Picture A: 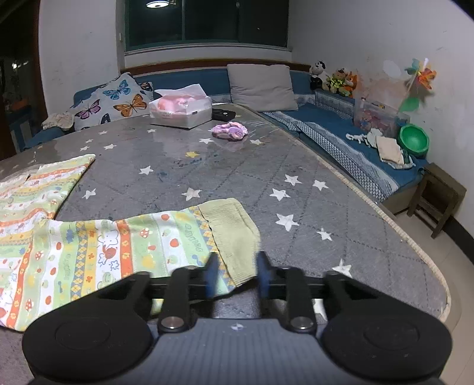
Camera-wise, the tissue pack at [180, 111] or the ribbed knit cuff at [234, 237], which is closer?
the ribbed knit cuff
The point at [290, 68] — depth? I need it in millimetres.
2216 millimetres
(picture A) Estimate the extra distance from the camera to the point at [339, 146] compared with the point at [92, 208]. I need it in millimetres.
962 millimetres
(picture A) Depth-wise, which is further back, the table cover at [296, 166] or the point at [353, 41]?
the point at [353, 41]
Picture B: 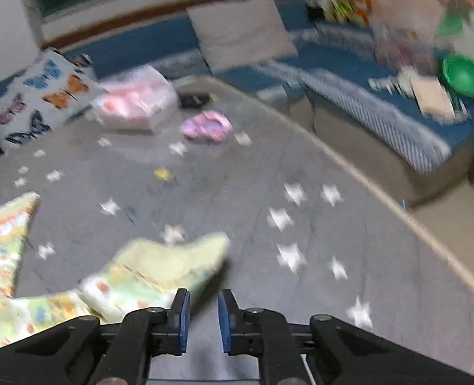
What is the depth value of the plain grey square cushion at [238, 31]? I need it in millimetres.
1722 millimetres
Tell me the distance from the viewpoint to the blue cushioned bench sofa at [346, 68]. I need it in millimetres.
1524 millimetres
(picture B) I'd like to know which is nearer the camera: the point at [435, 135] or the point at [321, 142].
the point at [321, 142]
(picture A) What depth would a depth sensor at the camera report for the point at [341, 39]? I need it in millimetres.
1539 millimetres
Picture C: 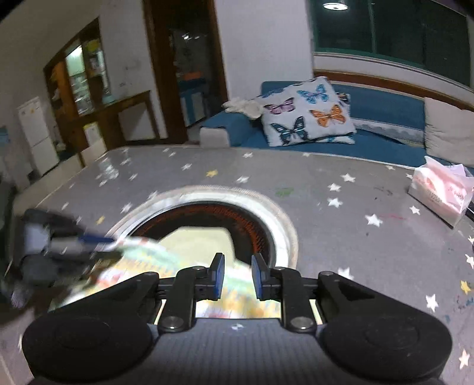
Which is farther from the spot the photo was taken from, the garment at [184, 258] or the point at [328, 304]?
the garment at [184, 258]
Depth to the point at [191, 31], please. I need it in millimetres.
3026 millimetres
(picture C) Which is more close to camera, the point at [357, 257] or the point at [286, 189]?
the point at [357, 257]
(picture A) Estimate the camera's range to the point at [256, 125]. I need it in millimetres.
444 millimetres
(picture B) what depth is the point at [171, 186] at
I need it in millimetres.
338 millimetres
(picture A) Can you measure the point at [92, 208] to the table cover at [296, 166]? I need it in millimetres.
280 millimetres
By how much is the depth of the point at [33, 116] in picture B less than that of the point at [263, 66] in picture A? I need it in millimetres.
396 millimetres
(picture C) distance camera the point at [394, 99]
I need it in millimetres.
1210 millimetres
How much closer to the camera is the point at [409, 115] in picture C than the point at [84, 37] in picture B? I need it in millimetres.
527 millimetres
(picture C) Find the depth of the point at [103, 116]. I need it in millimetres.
1757 millimetres
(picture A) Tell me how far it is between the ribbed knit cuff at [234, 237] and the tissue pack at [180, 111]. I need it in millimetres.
328 millimetres
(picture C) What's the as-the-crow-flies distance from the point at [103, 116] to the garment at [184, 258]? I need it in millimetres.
2154 millimetres
